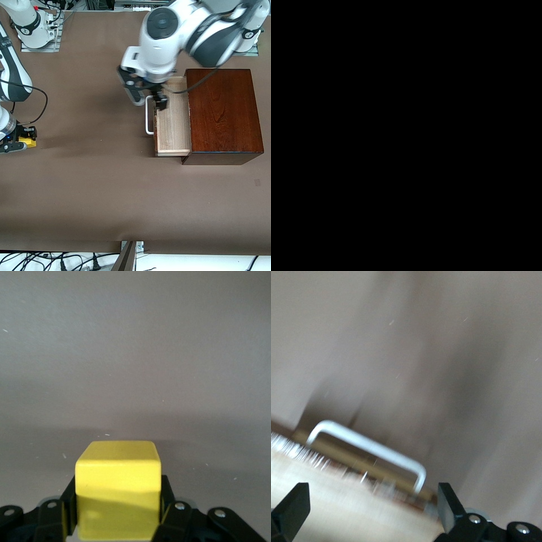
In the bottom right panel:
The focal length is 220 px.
What is the forward (approach-axis) distance from the jaw tips to the handle @ 373,448? No need to be exact. Tell me briefly.
Looking down the gripper's axis, the fingertips are behind the handle @ 373,448 by 154 millimeters.
Is my end effector aligned on the handle @ 373,448 inside 30 millimeters?
yep
